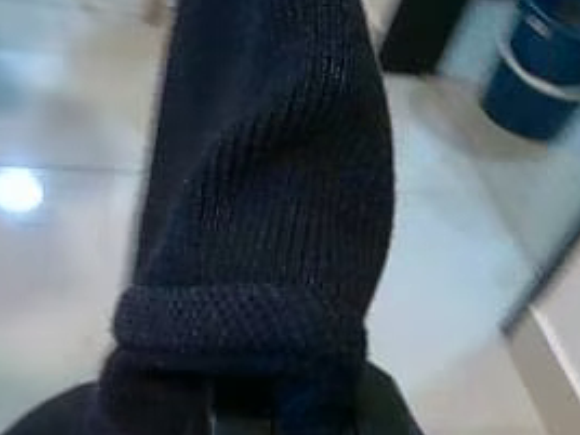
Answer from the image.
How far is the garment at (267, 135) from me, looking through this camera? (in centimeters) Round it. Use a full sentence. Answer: The garment at (267, 135) lies at roughly 10 cm from the camera.
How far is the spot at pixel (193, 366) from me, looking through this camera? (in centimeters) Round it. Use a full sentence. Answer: The spot at pixel (193, 366) lies at roughly 9 cm from the camera.
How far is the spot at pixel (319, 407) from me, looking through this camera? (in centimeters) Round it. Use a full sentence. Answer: The spot at pixel (319, 407) lies at roughly 8 cm from the camera.
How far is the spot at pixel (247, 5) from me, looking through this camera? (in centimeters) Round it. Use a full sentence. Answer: The spot at pixel (247, 5) lies at roughly 11 cm from the camera.
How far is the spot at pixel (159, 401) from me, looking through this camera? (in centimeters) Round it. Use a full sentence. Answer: The spot at pixel (159, 401) lies at roughly 9 cm from the camera.
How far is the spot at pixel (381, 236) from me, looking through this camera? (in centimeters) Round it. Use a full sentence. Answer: The spot at pixel (381, 236) lies at roughly 10 cm from the camera.
